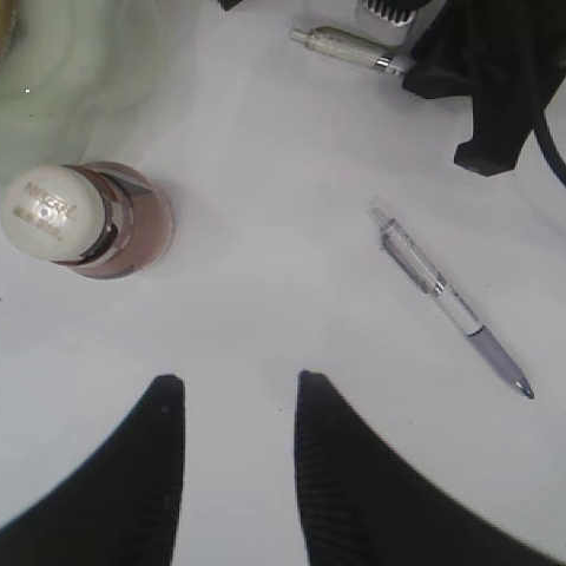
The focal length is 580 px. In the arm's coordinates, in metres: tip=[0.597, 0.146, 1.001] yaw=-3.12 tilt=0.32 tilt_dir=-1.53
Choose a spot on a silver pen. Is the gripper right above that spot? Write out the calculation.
Silver pen: pixel (401, 248)
Going straight down, the gripper lands at: (235, 298)
Gap right in the image: about 0.099 m
Gap up in the image: about 0.032 m
Image right, in the arm's axes = (cos(yaw), sin(yaw)) = (cos(-3.12), sin(-3.12)) = (-1.000, -0.022)
Image up, in the arm's axes = (-sin(yaw), cos(yaw)) = (0.022, -1.000)
Move = gap right * image right + gap up * image up = 0.099 * (-1.000, -0.022) + 0.032 * (0.022, -1.000) = (-0.098, -0.034) m
New position = tip + move = (0.597, 0.146) + (-0.098, -0.034) = (0.499, 0.112) m
Distance to move = sqrt((-0.098)^2 + (-0.034)^2) = 0.104 m
Lined up (within 0.02 m)? 0.104 >= 0.02, so no
